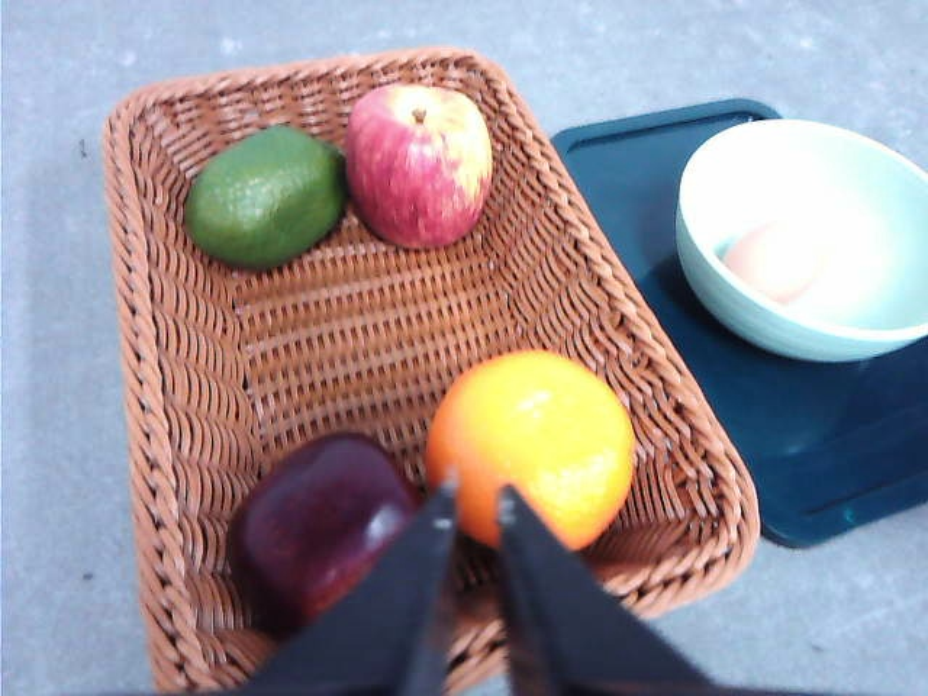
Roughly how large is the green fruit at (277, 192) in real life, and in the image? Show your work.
Real span ≈ 7.9 cm
Edge pixels: (194, 242), (341, 154)
Apparent span = √((341 - 194)² + (242 - 154)²) = 171 px
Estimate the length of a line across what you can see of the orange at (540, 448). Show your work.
Real span ≈ 7.3 cm
Edge pixels: (427, 445), (631, 452)
Apparent span = √((631 - 427)² + (452 - 445)²) = 204 px
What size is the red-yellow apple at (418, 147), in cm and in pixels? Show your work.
Real span ≈ 7.6 cm
Edge pixels: (418, 86), (418, 247)
Apparent span = 247 - 86 = 161 px
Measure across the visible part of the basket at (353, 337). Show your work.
Real span ≈ 19.7 cm
Edge pixels: (126, 396), (647, 308)
Apparent span = √((647 - 126)² + (396 - 308)²) = 528 px
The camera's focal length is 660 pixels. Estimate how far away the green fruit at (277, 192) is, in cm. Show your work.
Depth = focal length × real span / apparent span = 660 × 7.9 / 171 = 30.5 cm
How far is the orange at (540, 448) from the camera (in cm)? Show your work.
Depth = focal length × real span / apparent span = 660 × 7.3 / 204 = 23.6 cm
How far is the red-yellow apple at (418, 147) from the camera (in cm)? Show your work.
Depth = focal length × real span / apparent span = 660 × 7.6 / 161 = 31.2 cm
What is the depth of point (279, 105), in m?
0.34
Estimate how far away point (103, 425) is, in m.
0.29
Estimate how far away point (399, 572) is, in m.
0.09
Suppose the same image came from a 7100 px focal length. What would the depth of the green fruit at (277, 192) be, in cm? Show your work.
Depth = focal length × real span / apparent span = 7100 × 7.9 / 171 = 328.0 cm
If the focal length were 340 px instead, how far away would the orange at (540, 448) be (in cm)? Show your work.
Depth = focal length × real span / apparent span = 340 × 7.3 / 204 = 12.2 cm
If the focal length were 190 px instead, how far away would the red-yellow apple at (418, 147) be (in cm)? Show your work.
Depth = focal length × real span / apparent span = 190 × 7.6 / 161 = 9.0 cm
